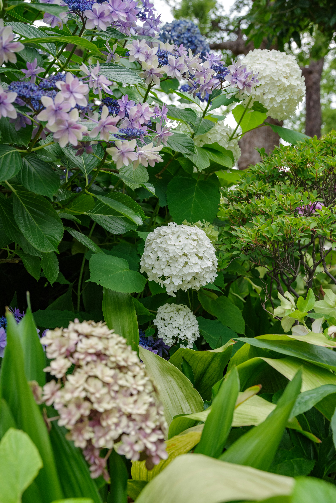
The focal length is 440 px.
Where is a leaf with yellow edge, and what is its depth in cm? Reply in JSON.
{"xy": [171, 386], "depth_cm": 86.7}
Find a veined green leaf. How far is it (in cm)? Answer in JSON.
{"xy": [219, 417], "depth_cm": 64.1}
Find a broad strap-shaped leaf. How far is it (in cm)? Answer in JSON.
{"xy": [264, 433], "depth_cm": 59.0}
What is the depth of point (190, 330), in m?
1.038
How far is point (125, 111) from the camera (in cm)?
88.9
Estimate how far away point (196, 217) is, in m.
1.218
